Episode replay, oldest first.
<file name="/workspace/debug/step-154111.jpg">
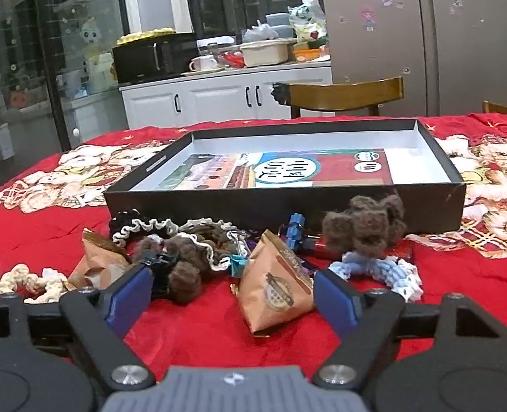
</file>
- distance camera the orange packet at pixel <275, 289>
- 18.4 cm
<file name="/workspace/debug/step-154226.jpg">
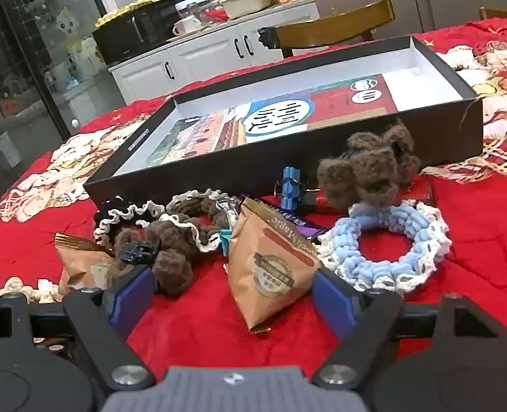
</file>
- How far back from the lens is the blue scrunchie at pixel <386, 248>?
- 17.2 cm
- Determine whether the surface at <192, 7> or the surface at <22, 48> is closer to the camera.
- the surface at <22, 48>
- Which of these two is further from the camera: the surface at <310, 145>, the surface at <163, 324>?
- the surface at <310, 145>
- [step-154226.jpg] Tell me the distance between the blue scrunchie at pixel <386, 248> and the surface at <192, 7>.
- 212.0 cm
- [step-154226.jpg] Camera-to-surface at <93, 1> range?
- 199.5 cm
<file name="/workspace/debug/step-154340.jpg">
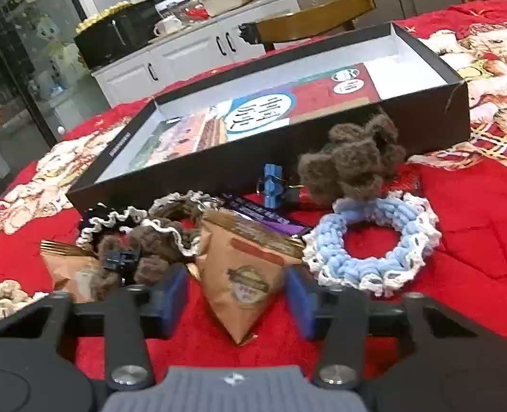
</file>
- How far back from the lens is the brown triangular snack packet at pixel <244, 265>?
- 13.8 cm
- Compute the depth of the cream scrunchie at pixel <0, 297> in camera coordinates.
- 17.3 cm
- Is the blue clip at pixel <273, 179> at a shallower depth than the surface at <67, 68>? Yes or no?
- yes
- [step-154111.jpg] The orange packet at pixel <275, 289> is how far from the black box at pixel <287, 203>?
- 10.0 cm
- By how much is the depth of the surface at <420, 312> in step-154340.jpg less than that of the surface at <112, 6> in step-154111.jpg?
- 199.7 cm
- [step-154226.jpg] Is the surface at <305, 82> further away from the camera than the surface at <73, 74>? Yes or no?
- no
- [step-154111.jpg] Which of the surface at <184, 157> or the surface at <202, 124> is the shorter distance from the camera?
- the surface at <184, 157>
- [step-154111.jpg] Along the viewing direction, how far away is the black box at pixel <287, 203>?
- 27.1 cm
